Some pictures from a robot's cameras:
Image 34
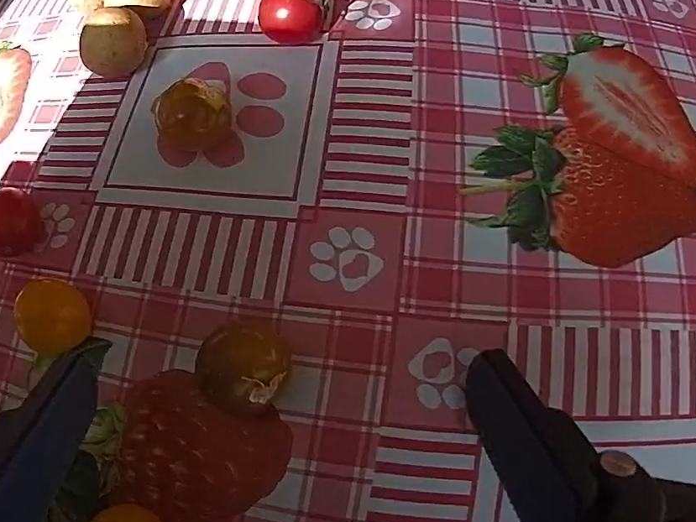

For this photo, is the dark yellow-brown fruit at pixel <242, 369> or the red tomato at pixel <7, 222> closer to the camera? the dark yellow-brown fruit
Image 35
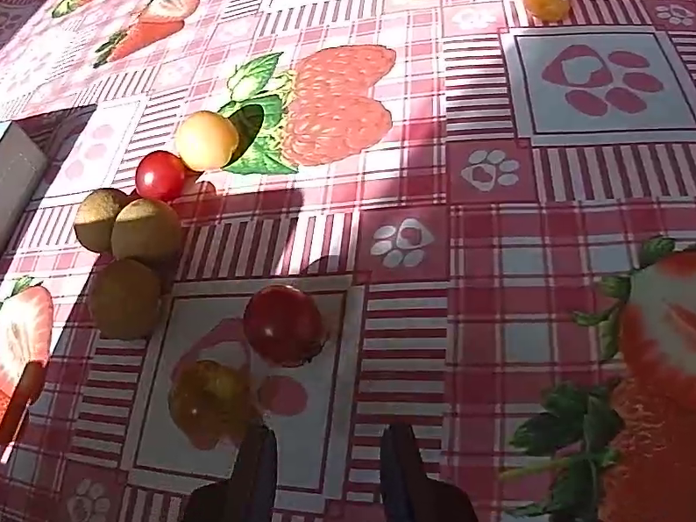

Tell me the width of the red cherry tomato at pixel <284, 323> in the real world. 0.9 inches
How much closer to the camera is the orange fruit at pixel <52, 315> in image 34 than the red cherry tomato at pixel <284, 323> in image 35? 0.8 inches
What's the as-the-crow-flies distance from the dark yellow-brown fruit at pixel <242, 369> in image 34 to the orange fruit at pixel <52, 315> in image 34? 2.2 inches
